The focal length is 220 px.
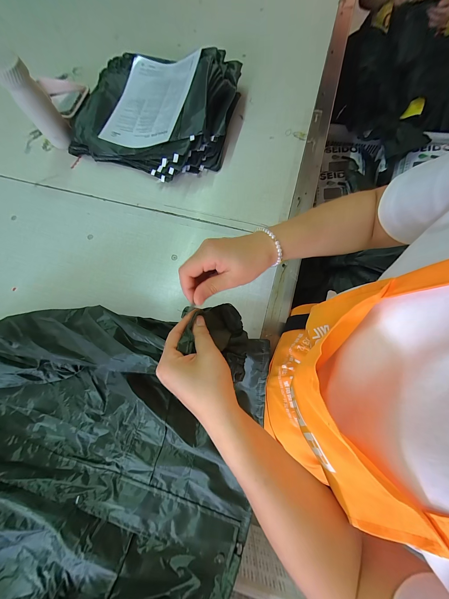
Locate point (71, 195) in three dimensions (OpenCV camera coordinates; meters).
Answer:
(-0.403, -0.273, 0.576)

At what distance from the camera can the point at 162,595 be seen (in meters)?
0.364

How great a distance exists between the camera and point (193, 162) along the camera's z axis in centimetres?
55.6

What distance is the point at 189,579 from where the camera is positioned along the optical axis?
36.8 cm

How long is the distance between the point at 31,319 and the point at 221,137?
0.577m

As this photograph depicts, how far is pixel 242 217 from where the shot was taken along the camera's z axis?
21.14 inches

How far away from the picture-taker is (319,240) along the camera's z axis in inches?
11.39

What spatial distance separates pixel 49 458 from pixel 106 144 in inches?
28.73

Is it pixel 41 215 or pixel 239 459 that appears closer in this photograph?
pixel 239 459

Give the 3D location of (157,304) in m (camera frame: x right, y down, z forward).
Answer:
(-0.152, 0.012, 0.495)

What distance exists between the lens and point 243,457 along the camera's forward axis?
196mm

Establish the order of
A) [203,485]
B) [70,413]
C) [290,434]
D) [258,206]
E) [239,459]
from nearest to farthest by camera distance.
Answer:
[239,459]
[290,434]
[203,485]
[70,413]
[258,206]

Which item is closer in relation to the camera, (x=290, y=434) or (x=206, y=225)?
(x=290, y=434)

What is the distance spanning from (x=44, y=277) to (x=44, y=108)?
41.0 cm

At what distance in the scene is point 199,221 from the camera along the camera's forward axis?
54.0 cm

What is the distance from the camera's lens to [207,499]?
39.6 cm

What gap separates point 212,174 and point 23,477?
0.755m

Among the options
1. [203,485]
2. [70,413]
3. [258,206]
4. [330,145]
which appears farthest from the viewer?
[330,145]

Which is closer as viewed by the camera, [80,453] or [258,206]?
[80,453]

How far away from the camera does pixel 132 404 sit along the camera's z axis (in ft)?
1.434

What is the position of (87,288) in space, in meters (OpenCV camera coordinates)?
(-0.320, -0.025, 0.511)

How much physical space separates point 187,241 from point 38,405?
47.1 centimetres

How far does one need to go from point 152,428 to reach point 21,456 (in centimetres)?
26.0
